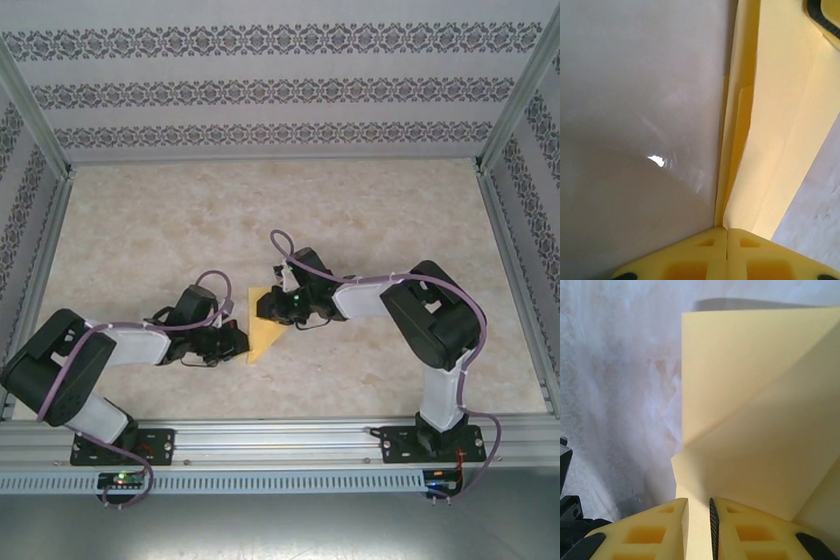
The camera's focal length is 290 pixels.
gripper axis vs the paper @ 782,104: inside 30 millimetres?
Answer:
No
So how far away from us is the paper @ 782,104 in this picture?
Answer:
~95 millimetres
